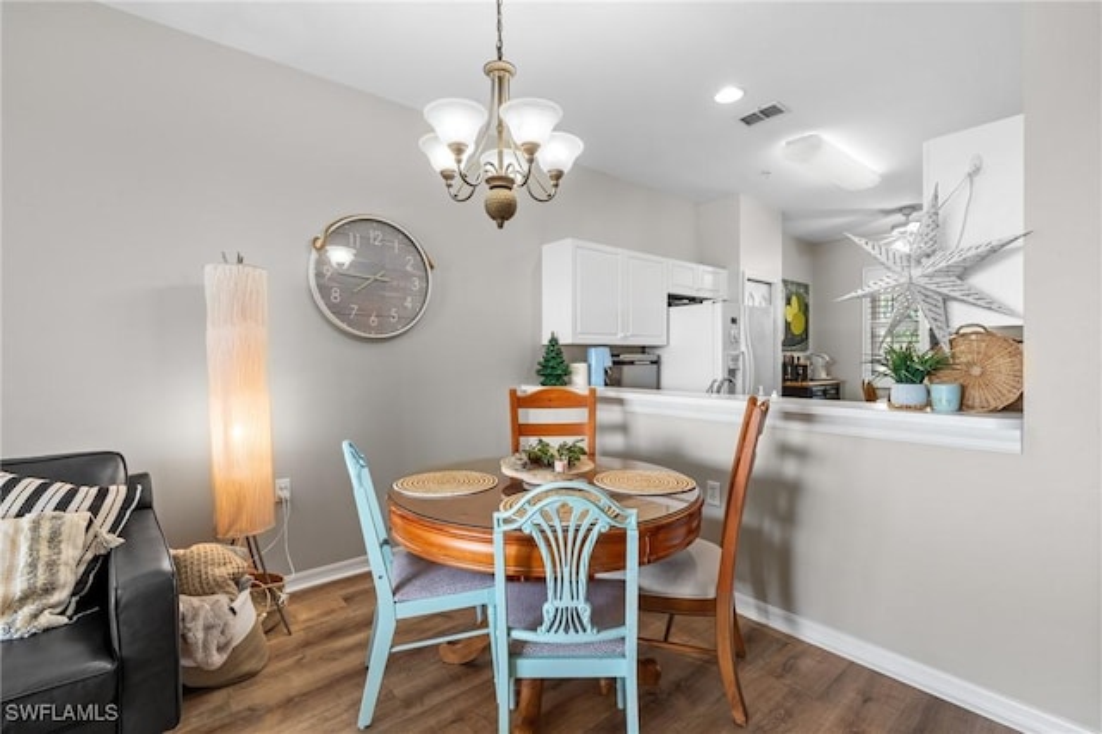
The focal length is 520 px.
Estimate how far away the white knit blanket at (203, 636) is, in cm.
186.2
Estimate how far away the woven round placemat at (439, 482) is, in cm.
196.0
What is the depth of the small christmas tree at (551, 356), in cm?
354.9
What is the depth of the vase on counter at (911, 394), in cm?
201.6
